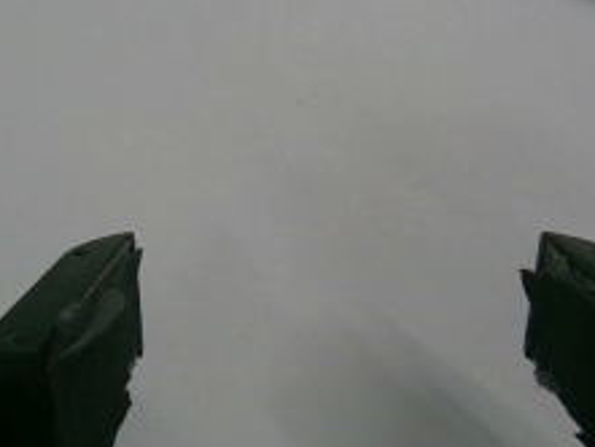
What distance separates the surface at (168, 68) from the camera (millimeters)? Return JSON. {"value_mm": 200}
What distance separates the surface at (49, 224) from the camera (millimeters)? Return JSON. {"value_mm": 167}
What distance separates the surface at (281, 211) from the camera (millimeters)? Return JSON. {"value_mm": 163}
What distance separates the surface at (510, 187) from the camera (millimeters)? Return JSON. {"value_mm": 160}
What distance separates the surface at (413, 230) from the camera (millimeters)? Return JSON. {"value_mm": 155}
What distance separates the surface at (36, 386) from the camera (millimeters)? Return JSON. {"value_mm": 64}
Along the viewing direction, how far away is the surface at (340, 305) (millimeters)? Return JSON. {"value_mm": 145}
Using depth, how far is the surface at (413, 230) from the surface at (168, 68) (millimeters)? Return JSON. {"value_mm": 103}
